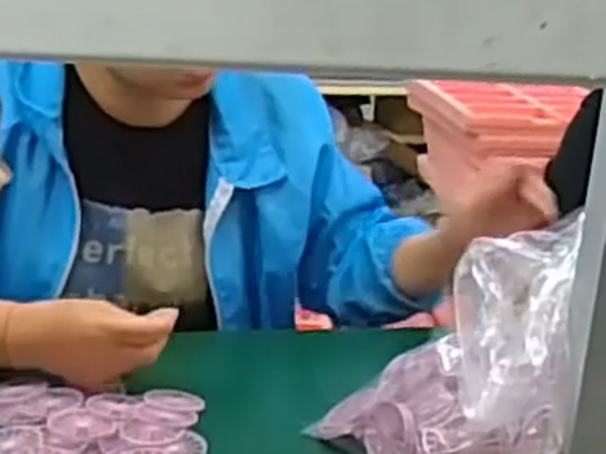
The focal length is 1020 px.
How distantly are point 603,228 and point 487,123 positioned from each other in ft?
3.18

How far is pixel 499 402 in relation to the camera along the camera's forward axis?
0.76m

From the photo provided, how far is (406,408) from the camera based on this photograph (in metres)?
0.80

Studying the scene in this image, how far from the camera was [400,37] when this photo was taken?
0.674 feet

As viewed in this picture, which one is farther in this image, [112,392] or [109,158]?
[109,158]

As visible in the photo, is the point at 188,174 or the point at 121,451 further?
the point at 188,174

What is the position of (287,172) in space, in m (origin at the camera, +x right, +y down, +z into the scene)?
(-0.016, -0.056, 1.061)

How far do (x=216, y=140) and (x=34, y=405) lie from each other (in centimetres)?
33.0

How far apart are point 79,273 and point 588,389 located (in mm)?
511

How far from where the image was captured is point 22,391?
0.88 m

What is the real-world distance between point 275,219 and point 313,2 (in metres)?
0.88

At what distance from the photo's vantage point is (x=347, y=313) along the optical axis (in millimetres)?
1155

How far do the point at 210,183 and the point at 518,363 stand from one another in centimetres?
42.0

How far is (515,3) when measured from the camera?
0.686ft

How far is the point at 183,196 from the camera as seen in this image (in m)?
1.05

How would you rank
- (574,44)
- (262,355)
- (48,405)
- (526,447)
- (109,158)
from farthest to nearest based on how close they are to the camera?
(262,355) > (109,158) > (48,405) > (526,447) > (574,44)

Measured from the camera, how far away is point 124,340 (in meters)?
0.86

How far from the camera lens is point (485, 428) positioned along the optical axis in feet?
2.50

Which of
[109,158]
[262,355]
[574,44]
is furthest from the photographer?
[262,355]

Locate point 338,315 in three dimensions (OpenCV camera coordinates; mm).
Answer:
(40, 100, 1159)

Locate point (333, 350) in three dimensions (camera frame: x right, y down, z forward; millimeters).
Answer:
(36, 144, 1190)

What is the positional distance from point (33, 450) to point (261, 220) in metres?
0.38

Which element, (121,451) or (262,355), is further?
(262,355)
